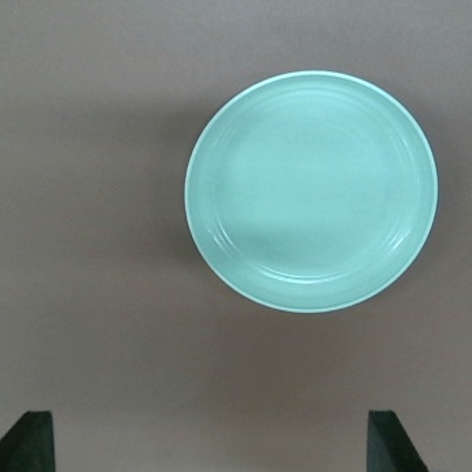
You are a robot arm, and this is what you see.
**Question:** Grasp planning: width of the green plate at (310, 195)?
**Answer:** My estimate is 19.6 cm.

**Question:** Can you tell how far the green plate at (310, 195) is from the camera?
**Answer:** It's roughly 43.8 cm from the lens.

